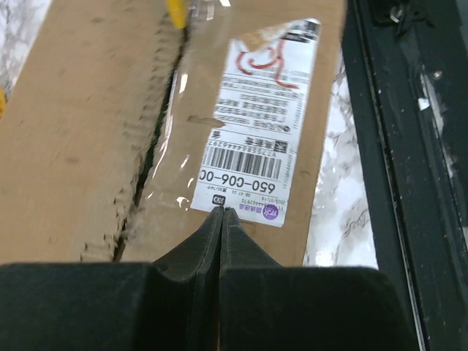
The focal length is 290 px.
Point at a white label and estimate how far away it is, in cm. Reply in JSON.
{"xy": [251, 153], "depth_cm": 15.6}
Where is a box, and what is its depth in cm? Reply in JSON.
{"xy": [256, 72], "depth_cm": 16.7}
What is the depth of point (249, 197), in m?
0.150
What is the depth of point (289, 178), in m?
0.152
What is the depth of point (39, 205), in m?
0.153
